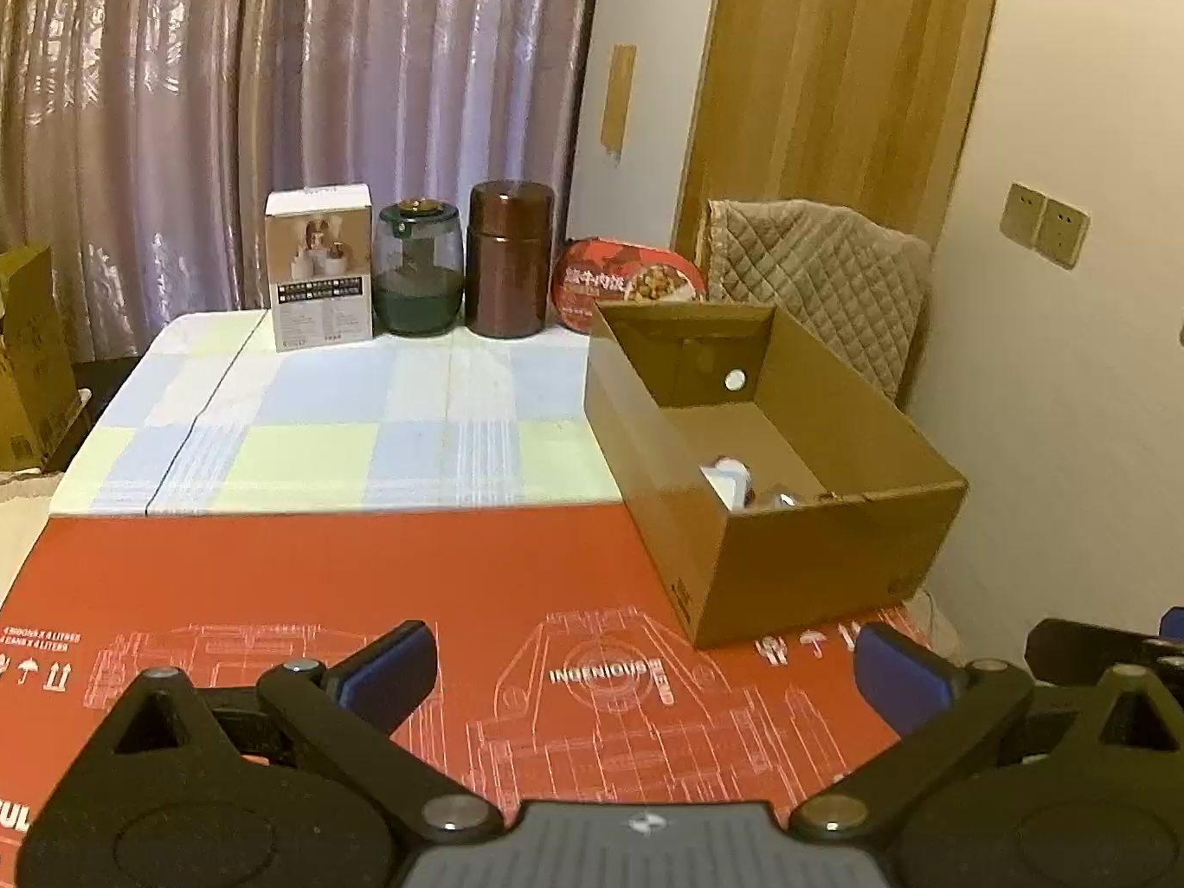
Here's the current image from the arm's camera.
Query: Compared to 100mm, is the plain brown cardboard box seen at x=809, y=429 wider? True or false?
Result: True.
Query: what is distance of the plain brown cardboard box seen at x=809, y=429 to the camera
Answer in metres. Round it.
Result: 0.66m.
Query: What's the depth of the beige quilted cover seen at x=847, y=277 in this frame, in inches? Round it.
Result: 38in.
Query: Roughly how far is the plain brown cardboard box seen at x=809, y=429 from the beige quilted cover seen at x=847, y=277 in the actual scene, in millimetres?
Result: 427mm.
